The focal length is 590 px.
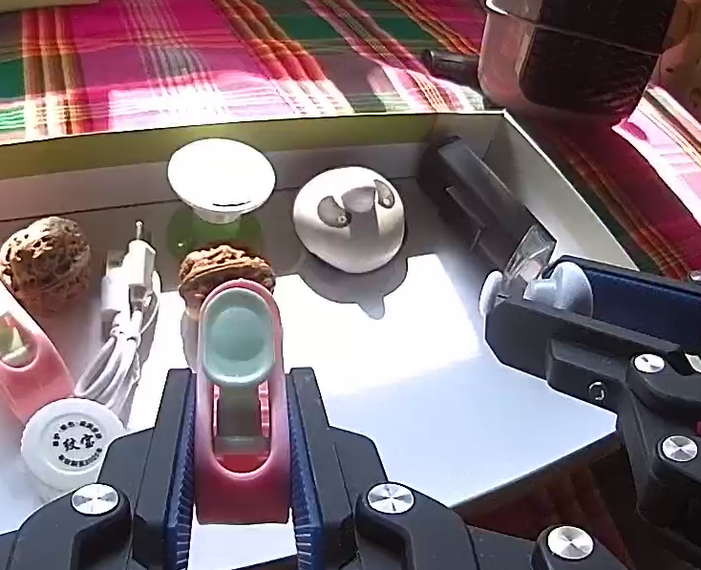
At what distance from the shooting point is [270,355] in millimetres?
113

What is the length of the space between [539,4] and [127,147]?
218 mm

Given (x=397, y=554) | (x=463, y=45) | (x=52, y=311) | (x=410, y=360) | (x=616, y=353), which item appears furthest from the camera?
(x=463, y=45)

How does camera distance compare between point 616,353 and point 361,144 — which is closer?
point 616,353

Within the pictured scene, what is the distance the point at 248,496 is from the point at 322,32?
315 mm

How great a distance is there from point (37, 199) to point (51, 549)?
153 millimetres

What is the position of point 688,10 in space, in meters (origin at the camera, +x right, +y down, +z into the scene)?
(0.316, -0.231, 0.425)

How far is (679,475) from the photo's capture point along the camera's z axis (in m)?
0.086

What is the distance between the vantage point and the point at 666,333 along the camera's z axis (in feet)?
0.477

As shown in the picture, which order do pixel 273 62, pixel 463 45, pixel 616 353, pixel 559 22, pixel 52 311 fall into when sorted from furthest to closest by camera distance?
1. pixel 463 45
2. pixel 273 62
3. pixel 559 22
4. pixel 52 311
5. pixel 616 353

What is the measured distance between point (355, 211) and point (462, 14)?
0.304m

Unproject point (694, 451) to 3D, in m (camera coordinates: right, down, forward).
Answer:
(0.062, 0.030, 0.089)

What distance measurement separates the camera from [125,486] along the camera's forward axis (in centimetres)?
8.2

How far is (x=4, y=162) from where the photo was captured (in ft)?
0.552

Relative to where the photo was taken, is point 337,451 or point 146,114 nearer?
point 337,451

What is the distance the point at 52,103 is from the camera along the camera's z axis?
0.237 metres

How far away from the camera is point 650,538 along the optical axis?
172 millimetres

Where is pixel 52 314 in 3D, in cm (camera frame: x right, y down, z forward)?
(-8.9, 1.0, 16.1)

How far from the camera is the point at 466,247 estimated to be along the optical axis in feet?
0.778

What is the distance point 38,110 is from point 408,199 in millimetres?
171

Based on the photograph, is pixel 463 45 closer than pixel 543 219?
No

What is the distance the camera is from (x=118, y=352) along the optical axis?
0.525 feet

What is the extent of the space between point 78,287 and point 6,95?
5.54 inches
